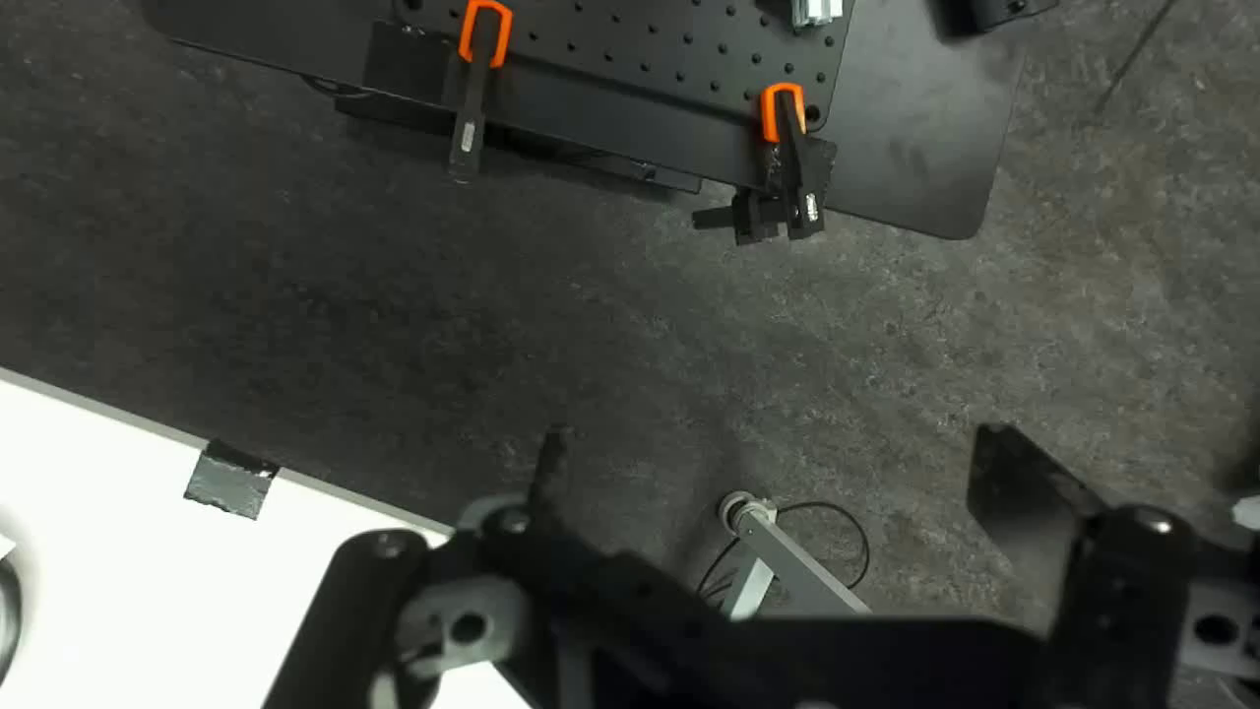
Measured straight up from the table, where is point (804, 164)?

4.9 centimetres.

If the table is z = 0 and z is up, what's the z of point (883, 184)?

0.0 centimetres.

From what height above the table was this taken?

52.8 centimetres.

